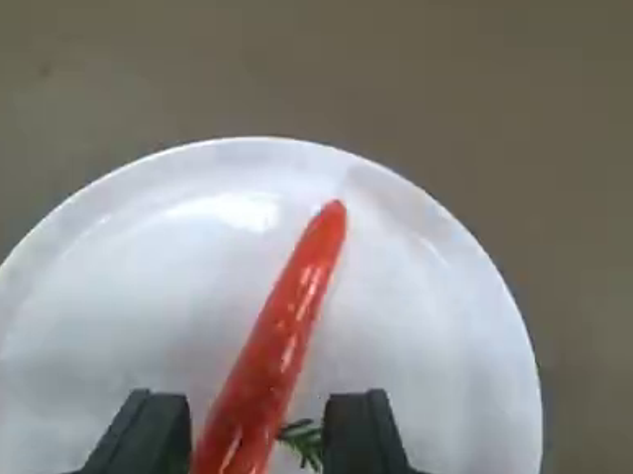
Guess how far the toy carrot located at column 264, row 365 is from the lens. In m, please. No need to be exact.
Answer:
0.20
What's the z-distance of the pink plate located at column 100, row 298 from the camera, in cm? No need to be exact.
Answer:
20
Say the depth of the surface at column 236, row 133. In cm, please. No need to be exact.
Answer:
22
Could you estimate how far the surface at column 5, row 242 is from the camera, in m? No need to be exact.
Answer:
0.20
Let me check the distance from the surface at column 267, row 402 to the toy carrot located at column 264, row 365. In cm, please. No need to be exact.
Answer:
1
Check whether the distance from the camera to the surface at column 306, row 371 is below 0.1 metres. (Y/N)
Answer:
N
